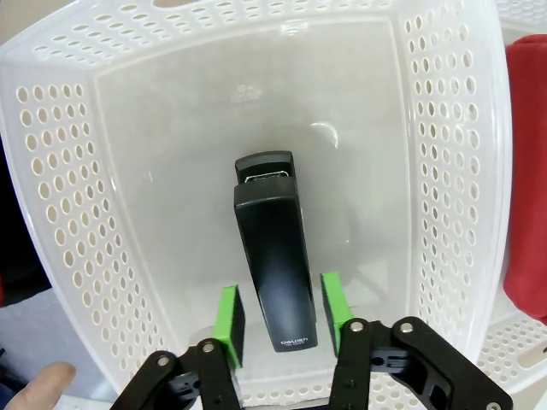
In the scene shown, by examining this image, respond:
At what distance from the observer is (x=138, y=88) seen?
0.158 m

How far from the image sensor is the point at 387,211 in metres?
0.186

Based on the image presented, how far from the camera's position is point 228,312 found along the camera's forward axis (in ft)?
0.408

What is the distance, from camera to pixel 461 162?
13.2 cm

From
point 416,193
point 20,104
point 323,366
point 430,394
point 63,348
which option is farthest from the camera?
point 63,348

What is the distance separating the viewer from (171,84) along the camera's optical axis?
15.8cm

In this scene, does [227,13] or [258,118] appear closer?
[227,13]

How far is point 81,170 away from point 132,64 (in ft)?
0.220

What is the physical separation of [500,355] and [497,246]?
6.47 inches

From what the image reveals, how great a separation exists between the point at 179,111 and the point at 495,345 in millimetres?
310

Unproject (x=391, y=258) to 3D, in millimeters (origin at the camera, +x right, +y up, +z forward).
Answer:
(79, -33, 198)

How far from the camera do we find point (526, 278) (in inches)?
6.66

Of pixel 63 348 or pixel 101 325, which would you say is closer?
pixel 101 325

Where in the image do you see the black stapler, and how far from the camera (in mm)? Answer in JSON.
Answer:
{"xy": [278, 251], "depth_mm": 138}

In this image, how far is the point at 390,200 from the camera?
0.184 meters

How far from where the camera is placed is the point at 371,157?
175mm

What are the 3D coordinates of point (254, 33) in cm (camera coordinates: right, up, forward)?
(-1.1, 9.5, 15.0)

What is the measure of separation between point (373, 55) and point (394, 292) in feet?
0.521
